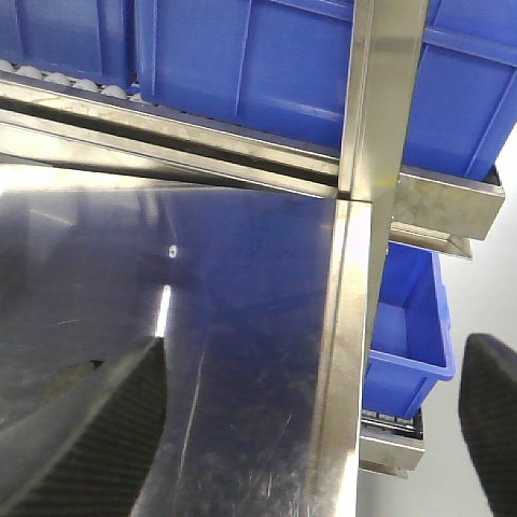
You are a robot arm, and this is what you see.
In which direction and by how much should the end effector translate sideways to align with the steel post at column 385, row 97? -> 73 millimetres to the right, approximately.
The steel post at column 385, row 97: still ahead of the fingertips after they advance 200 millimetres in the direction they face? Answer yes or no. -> Yes.
